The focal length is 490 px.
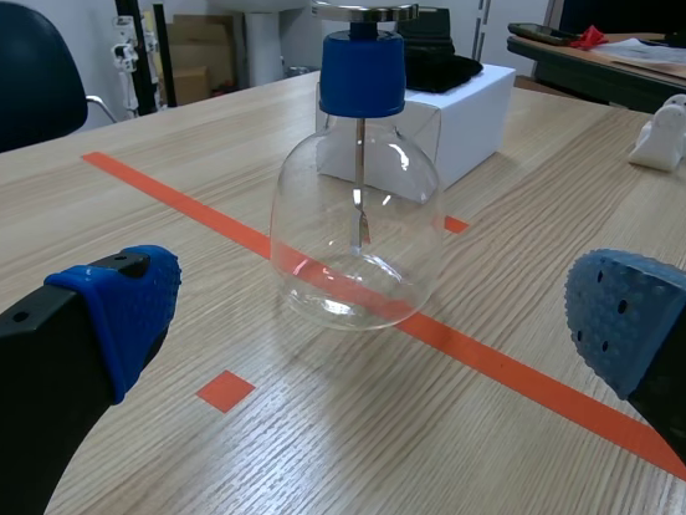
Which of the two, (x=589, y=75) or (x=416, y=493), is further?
(x=589, y=75)

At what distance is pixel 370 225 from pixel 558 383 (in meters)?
0.125

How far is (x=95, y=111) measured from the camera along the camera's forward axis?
174.2cm

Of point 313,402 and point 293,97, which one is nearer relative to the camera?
point 313,402

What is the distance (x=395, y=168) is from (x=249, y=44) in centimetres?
251.7

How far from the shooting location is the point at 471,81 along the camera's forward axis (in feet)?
1.357

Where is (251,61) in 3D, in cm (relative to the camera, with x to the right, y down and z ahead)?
(-46.9, -100.2, 251.1)

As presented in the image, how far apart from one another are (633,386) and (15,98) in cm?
102.8

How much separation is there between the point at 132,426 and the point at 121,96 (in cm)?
202.7

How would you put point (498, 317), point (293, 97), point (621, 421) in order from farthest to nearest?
1. point (293, 97)
2. point (498, 317)
3. point (621, 421)

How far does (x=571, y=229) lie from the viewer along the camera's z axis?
37.2 cm

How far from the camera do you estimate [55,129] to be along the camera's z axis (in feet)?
2.993

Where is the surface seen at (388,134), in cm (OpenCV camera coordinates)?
(2.1, -5.6, 22.7)

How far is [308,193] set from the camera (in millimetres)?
225

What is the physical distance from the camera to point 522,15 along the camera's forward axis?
214.7 centimetres

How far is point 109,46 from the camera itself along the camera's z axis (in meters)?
1.826

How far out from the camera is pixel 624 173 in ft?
1.522
